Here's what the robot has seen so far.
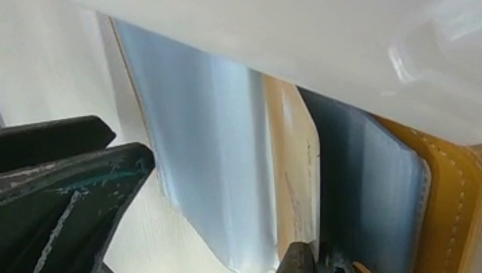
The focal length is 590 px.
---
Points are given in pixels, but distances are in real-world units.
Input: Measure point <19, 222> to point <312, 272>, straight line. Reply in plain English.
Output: Just about 134 mm.
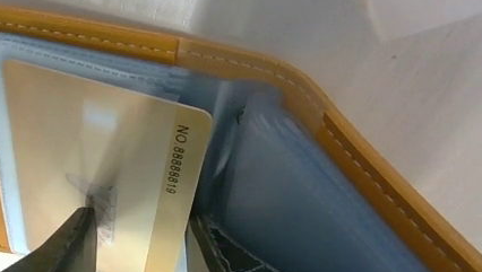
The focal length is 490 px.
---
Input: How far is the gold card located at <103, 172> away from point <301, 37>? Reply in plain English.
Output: approx 62 mm
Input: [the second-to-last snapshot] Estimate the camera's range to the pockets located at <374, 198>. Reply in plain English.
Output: 139 mm or so.
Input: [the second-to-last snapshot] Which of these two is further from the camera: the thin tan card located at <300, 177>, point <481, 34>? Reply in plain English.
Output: The thin tan card located at <300, 177> lies farther out.
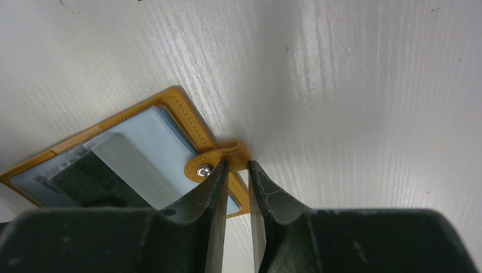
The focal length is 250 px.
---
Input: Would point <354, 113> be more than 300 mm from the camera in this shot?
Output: nope
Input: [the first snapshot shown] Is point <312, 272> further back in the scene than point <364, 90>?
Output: yep
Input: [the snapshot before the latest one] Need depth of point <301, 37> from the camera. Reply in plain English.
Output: It's 114 mm away.
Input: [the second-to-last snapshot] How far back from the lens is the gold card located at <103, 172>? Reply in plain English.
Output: I'd say 132 mm.
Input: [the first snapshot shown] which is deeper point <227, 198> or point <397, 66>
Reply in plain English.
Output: Point <227, 198>.
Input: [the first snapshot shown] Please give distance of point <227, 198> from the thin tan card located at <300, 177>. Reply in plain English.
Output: 48 mm or so.
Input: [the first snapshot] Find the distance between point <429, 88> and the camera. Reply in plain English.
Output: That's 66 mm.
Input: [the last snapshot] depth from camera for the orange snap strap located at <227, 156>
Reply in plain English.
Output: The orange snap strap located at <227, 156> sits about 150 mm away.
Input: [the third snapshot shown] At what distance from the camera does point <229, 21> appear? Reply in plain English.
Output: The camera is 112 mm from point <229, 21>.
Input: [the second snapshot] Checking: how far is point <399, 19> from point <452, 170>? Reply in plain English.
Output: Approximately 44 mm.
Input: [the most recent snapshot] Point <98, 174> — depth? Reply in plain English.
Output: I'd say 162 mm.
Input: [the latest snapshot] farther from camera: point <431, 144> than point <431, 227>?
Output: yep
